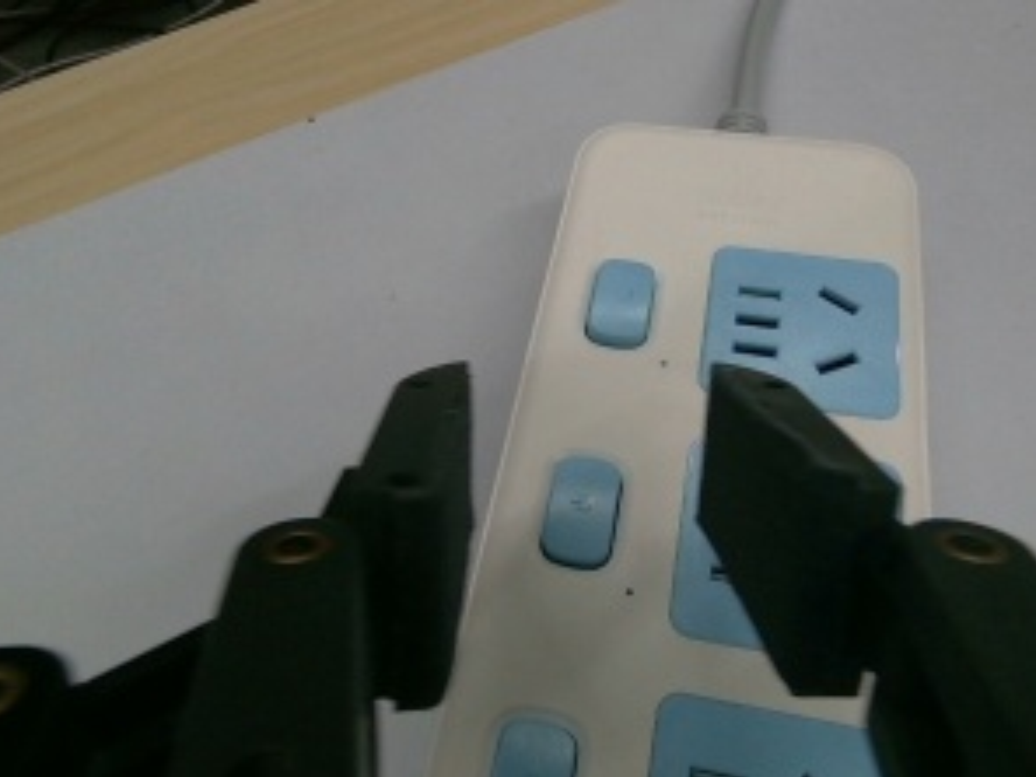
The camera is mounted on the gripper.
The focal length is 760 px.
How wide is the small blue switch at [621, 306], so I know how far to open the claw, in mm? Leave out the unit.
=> 10
